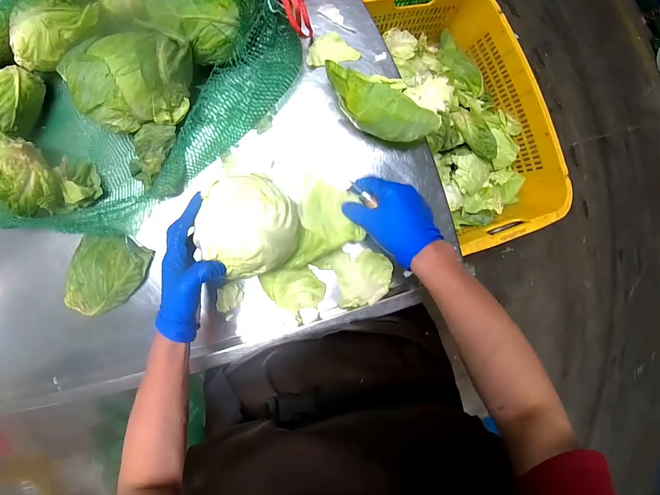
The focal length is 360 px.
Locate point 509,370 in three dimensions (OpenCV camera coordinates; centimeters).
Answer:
(17.8, 11.3, 30.7)

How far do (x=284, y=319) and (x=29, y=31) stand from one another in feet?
1.93

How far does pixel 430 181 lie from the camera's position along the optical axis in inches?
19.73

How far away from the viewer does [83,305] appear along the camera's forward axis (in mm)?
433

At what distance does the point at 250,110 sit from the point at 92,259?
29.9 centimetres

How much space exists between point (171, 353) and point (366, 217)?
0.27m

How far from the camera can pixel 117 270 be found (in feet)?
1.45

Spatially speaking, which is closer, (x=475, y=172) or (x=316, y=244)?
(x=316, y=244)

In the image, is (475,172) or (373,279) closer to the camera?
(373,279)

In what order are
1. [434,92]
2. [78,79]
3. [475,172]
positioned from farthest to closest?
[475,172], [434,92], [78,79]

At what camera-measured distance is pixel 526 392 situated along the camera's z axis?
0.951ft

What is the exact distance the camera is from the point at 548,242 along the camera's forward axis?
1314 mm

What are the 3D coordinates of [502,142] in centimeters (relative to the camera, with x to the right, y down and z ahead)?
(45.6, -27.7, 84.1)

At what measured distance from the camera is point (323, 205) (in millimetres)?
459

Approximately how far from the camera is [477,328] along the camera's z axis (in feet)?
1.10

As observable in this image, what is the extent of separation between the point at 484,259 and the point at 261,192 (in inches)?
45.03

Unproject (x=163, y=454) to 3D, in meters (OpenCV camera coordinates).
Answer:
(-0.173, 0.222, 0.312)

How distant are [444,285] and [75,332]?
549 millimetres

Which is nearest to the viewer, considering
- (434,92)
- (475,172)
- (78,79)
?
(78,79)

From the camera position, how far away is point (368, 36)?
1.576ft

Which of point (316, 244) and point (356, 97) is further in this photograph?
point (316, 244)

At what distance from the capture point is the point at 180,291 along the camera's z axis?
0.35 metres

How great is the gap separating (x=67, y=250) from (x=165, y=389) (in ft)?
1.00
